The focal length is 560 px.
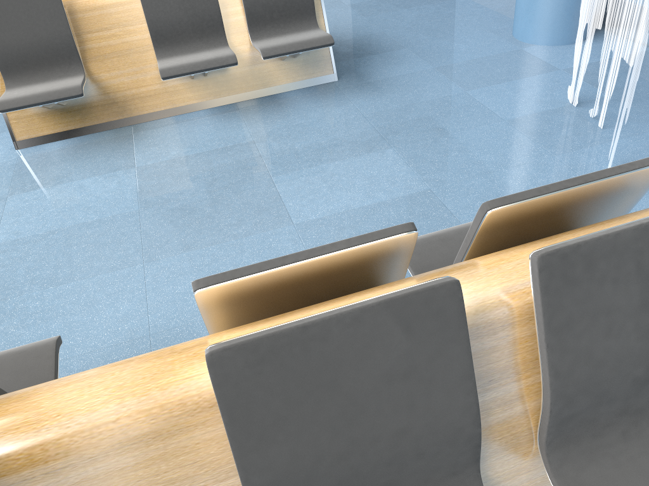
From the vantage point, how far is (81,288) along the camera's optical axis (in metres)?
2.55

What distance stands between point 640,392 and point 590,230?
38 cm

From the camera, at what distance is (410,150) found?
325cm

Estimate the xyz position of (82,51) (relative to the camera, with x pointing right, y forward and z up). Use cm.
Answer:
(-159, 371, 126)

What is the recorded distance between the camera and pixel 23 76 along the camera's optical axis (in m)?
3.62

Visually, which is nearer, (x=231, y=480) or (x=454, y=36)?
(x=231, y=480)

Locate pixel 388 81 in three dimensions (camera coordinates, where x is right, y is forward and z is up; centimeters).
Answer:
(46, 407, 117)

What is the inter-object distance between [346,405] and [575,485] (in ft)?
1.94

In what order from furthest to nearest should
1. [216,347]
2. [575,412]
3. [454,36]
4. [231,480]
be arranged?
[454,36] > [575,412] > [231,480] > [216,347]

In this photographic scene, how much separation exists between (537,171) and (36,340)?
2.51 metres

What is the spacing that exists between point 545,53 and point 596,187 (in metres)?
3.33

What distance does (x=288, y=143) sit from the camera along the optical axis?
3459mm

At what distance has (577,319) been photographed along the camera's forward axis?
3.76 feet

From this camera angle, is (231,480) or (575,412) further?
(575,412)

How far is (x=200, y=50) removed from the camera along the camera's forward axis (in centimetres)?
382

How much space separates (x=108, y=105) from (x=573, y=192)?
3.36 metres

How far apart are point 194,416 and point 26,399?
32 centimetres

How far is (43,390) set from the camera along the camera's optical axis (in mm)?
1081

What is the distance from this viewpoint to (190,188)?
3153 mm

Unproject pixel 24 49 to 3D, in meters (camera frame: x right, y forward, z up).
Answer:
(-1.90, 3.56, 1.23)

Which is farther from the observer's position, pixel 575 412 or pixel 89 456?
pixel 575 412

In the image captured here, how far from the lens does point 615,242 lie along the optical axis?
1126 millimetres

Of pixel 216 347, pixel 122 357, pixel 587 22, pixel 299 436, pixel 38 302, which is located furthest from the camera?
pixel 587 22
